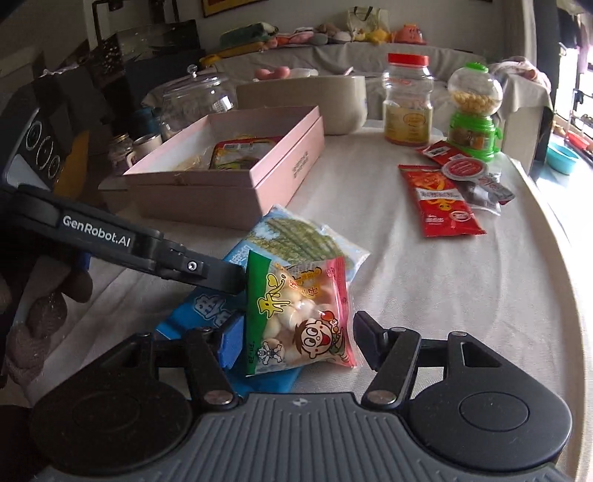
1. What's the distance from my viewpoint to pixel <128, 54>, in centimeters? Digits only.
139.3
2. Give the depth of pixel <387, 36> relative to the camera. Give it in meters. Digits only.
1.486
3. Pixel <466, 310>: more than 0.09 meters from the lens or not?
Yes
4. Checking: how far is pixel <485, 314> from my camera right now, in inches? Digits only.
6.5
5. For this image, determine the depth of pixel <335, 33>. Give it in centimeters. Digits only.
155.8
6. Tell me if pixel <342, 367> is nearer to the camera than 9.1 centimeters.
No
